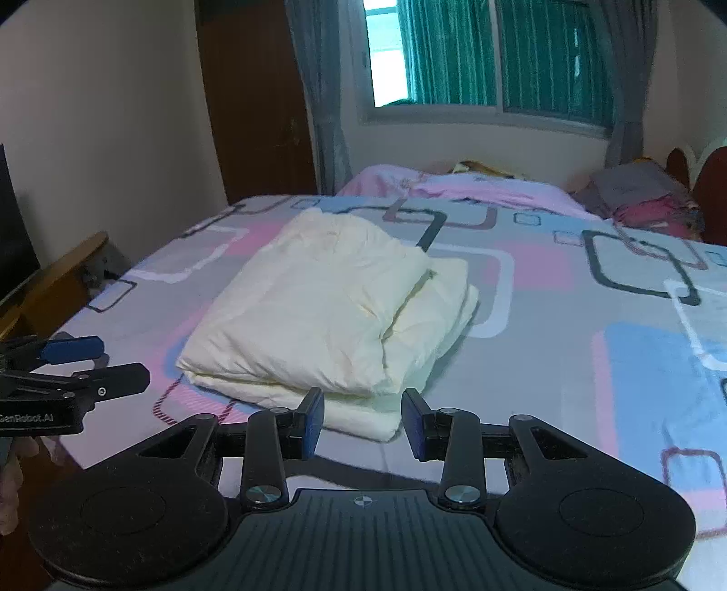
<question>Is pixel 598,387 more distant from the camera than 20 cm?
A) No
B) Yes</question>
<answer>B)</answer>
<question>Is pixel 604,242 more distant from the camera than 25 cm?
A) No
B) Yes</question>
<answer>B)</answer>
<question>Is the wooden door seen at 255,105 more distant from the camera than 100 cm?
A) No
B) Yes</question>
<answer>B)</answer>
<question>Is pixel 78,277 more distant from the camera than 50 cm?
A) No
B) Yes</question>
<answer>B)</answer>
